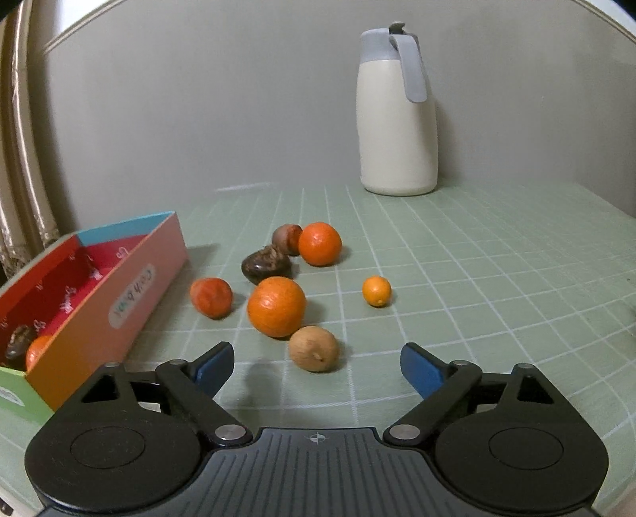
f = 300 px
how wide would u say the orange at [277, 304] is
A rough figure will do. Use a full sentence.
The orange at [277, 304] has a width of 4 centimeters.
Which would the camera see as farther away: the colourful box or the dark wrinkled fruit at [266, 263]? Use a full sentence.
Measured from the camera, the farther of the colourful box and the dark wrinkled fruit at [266, 263] is the colourful box.
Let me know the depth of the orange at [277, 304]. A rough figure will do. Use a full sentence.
The estimated depth of the orange at [277, 304] from the camera is 18 centimeters.
